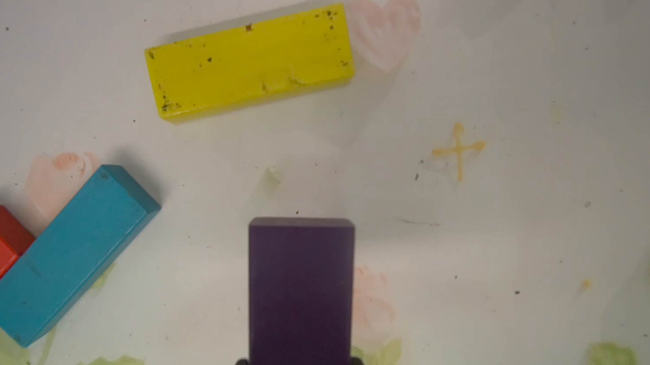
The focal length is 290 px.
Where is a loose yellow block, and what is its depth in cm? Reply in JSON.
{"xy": [251, 61], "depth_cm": 12.8}
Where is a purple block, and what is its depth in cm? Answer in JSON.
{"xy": [302, 324], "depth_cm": 8.2}
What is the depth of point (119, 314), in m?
0.16
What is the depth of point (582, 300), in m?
0.15
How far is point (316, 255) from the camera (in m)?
0.08
